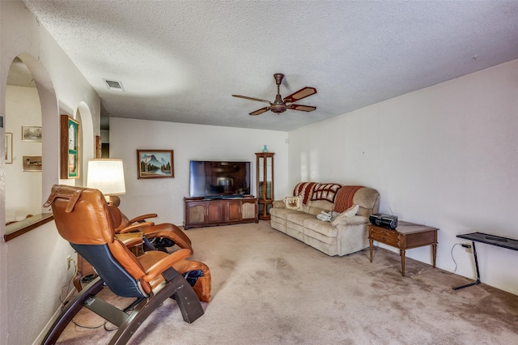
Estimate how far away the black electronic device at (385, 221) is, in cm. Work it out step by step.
Edges: (369, 217), (397, 223)
Actual size: about 40.6 cm
Apparent size = sqrt((397 - 369)^2 + (223 - 217)^2) = 29 px
Focal length: about 240 px
Distance from the camera = focal length * actual size / apparent size = 240 * 40.6 / 29 = 336.0 cm
